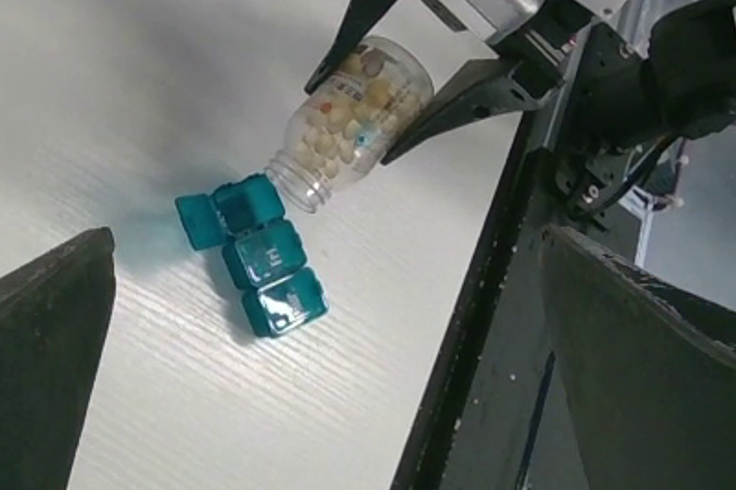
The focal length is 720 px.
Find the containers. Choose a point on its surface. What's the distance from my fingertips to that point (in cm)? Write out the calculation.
Where the fingertips would meet: pixel (326, 244), depth ≈ 14.9 cm
Containers: pixel (260, 256), depth ≈ 39.3 cm
Ahead = object depth − fingertip depth = 39.3 − 14.9 = 24.4 cm
Right of the fingertips ≈ -3.9 cm
Down from the fingertips ≈ 3.6 cm
Straight-line distance = √(ahead² + right² + down²) = √(24.4² + (-3.9)² + 3.6²) = 25.0 cm
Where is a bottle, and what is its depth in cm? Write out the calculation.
Position in the image: (356, 120)
Edge pixels: (283, 192), (413, 57)
Apparent size = √((413 − 283)² + (192 − 57)²) = 187 px
Physical size ≈ 9.7 cm
Depth = focal length × physical size / apparent size = 720 × 9.7 / 187 = 37.3 cm
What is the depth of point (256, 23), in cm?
47.0
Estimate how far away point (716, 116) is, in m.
0.51
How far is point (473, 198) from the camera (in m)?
0.53
